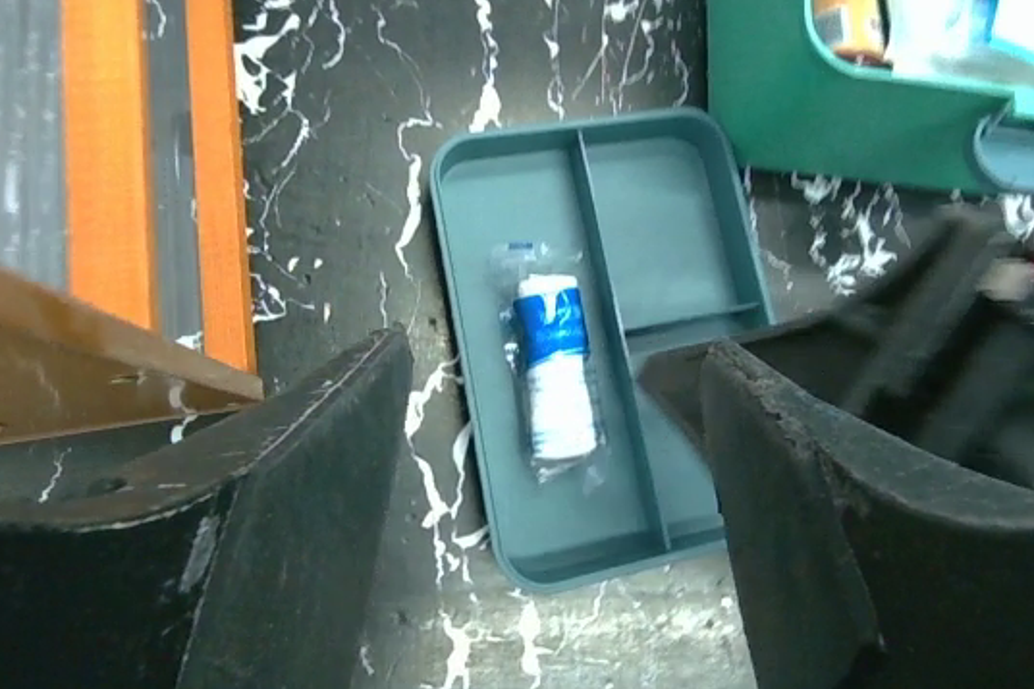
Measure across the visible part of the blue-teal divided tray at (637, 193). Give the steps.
True size ≈ 21.3 cm
Edges: (577, 121), (655, 564)
Size in pixels = √((655 - 577)² + (564 - 121)²) = 450 px
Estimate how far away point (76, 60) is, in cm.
21.1
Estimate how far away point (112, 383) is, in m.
0.203
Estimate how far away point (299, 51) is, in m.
0.391
